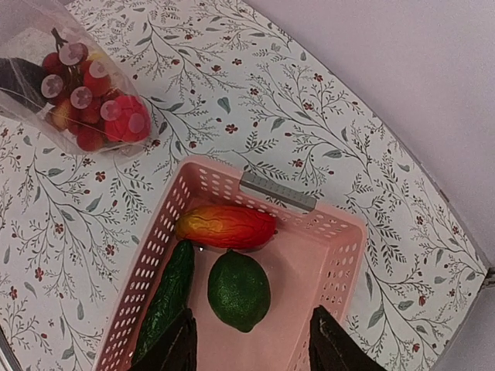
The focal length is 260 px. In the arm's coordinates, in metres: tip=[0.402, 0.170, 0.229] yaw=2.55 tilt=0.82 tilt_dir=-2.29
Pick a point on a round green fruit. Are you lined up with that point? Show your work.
Round green fruit: pixel (238, 289)
Where the gripper would land if lowered vertically: (231, 296)
Offset right in the image ≈ 0.007 m
Offset up in the image ≈ 0.007 m
Image right, in the arm's axes = (cos(yaw), sin(yaw)) = (cos(2.55), sin(2.55)) = (-0.830, 0.558)
Image up, in the arm's axes = (-sin(yaw), cos(yaw)) = (-0.558, -0.830)
Move = offset right × image right + offset up × image up = 0.007 × (-0.830, 0.558) + 0.007 × (-0.558, -0.830) = (-0.010, -0.002) m
Target = tip + move = (0.402, 0.170) + (-0.010, -0.002) = (0.392, 0.168) m
Distance to move = √((-0.010)² + (-0.002)²) = 0.010 m
Lined up (within 0.02 m)? 0.010 < 0.02, so yes
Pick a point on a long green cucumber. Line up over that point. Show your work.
Long green cucumber: pixel (165, 297)
Where the gripper would land if lowered vertically: (231, 296)
Offset right in the image ≈ -0.068 m
Offset up in the image ≈ -0.004 m
Image right, in the arm's axes = (cos(yaw), sin(yaw)) = (cos(2.55), sin(2.55)) = (-0.830, 0.558)
Image up, in the arm's axes = (-sin(yaw), cos(yaw)) = (-0.558, -0.830)
Move = offset right × image right + offset up × image up = -0.068 × (-0.830, 0.558) + (-0.004) × (-0.558, -0.830) = (0.059, -0.035) m
Target = tip + move = (0.402, 0.170) + (0.059, -0.035) = (0.461, 0.135) m
Distance to move = √(0.059² + (-0.035)²) = 0.069 m
Lined up before moving (within 0.02 m)? 0.069 ≥ 0.02, so no
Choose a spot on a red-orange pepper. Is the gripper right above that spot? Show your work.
Red-orange pepper: pixel (226, 226)
Where the gripper would land if lowered vertically: (231, 296)
Offset right in the image ≈ -0.004 m
Offset up in the image ≈ 0.074 m
Image right, in the arm's axes = (cos(yaw), sin(yaw)) = (cos(2.55), sin(2.55)) = (-0.830, 0.558)
Image up, in the arm's axes = (-sin(yaw), cos(yaw)) = (-0.558, -0.830)
Move = offset right × image right + offset up × image up = -0.004 × (-0.830, 0.558) + 0.074 × (-0.558, -0.830) = (-0.038, -0.064) m
Target = tip + move = (0.402, 0.170) + (-0.038, -0.064) = (0.364, 0.106) m
Distance to move = √((-0.038)² + (-0.064)²) = 0.074 m
Lined up (within 0.02 m)? 0.074 ≥ 0.02, so no
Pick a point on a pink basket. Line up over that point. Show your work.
Pink basket: pixel (340, 255)
Where the gripper would land if lowered vertically: (231, 296)
Offset right in the image ≈ 0.126 m
Offset up in the image ≈ 0.039 m
Image right, in the arm's axes = (cos(yaw), sin(yaw)) = (cos(2.55), sin(2.55)) = (-0.830, 0.558)
Image up, in the arm's axes = (-sin(yaw), cos(yaw)) = (-0.558, -0.830)
Move = offset right × image right + offset up × image up = 0.126 × (-0.830, 0.558) + 0.039 × (-0.558, -0.830) = (-0.126, 0.038) m
Target = tip + move = (0.402, 0.170) + (-0.126, 0.038) = (0.276, 0.208) m
Distance to move = √((-0.126)² + 0.038²) = 0.132 m
Lined up before moving (within 0.02 m)? 0.132 ≥ 0.02, so no
